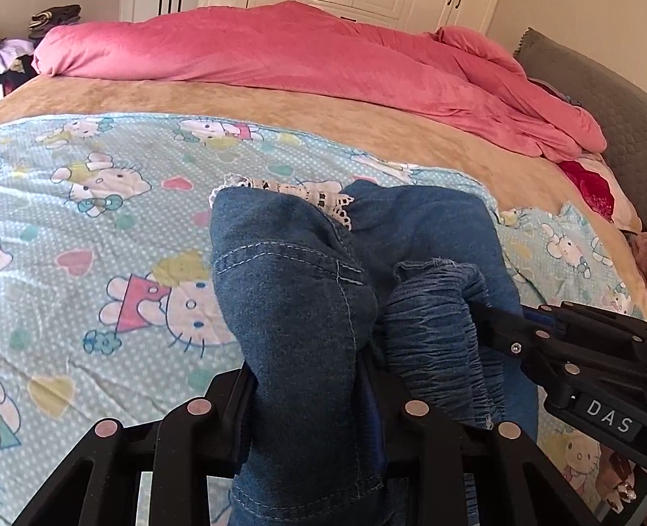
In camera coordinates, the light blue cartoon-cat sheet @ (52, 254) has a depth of 19.0 centimetres.
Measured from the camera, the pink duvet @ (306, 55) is 53.5 centimetres away.
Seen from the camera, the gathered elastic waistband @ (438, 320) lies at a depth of 11.3 centimetres.
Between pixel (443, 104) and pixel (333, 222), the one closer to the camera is pixel (333, 222).
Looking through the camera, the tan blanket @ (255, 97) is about 49.5 centimetres away.
